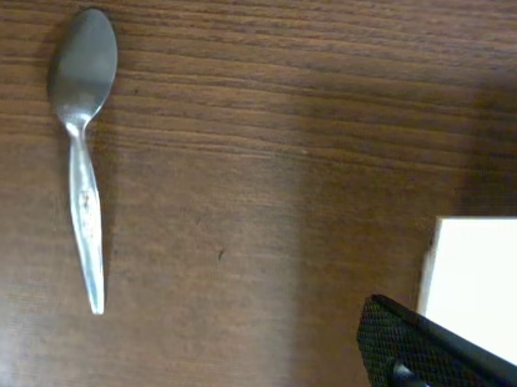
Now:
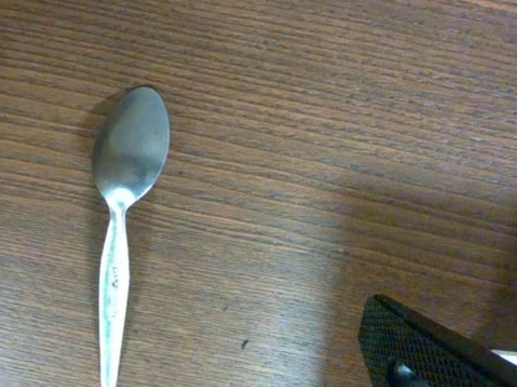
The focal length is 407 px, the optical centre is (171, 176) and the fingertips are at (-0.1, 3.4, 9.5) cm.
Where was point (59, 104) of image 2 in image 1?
[11, 37]
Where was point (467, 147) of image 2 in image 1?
[423, 31]
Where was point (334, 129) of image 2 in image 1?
[283, 28]
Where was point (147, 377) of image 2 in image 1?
[133, 295]
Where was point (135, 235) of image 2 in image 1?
[103, 159]
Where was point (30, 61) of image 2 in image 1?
out of view
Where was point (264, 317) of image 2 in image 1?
[236, 227]
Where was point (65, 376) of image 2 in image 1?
[57, 302]
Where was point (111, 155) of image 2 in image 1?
[65, 82]
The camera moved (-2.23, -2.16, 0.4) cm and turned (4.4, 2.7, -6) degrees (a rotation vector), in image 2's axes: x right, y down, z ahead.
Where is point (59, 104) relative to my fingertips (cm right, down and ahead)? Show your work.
Same point in image 1: (11, 37)
Lens distortion: small
Corrected for the turn = (11, 37) rotated by (-4.4, -2.7, 6) degrees = (7, 52)
Parallax in x = 7 - 59 = -52 px
Pixels from centre = 7 - 171 = -164 px
Depth = (focal length * move right - pixels from centre * move ahead) / parallax = (407 * (-2.23) - (-164) * 0.4) / (-52) = (-907.61 - (-65.6)) / (-52) = -842.01 / (-52) = 16.2 cm
Right of the camera = (x - centre x) * depth / focal length = (59 - 171) * 16.2 / 407 = -4.5 cm
Down from the camera = (y - centre y) * depth / focal length = (104 - 176) * 16.2 / 407 = -2.9 cm
From the fingertips = (right, down, depth) - fingertips = (-4.5, -2.9, 16.2) - (-0.1, 3.4, 9.5) = (-4.4, -6.3, 6.7) cm
Would the fingertips close on that exact spot? no
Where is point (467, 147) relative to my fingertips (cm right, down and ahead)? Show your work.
Same point in image 1: (423, 31)
Lens distortion: small
Corrected for the turn = (423, 31) rotated by (-4.4, -2.7, 6) degrees = (404, 93)
Parallax in x = 404 - 467 = -63 px
Pixels from centre = 404 - 171 = 233 px
Depth = (focal length * move right - pixels from centre * move ahead) / parallax = (407 * (-2.23) - 233 * 0.4) / (-63) = (-907.61 - 93.2) / (-63) = -1000.81 / (-63) = 15.9 cm
Right of the camera = (x - centre x) * depth / focal length = (467 - 171) * 15.9 / 407 = 11.6 cm
Down from the camera = (y - centre y) * depth / focal length = (147 - 176) * 15.9 / 407 = -1.1 cm
From the fingertips = (right, down, depth) - fingertips = (11.6, -1.1, 15.9) - (-0.1, 3.4, 9.5) = (11.7, -4.5, 6.4) cm
Would the fingertips close on that exact spot? no
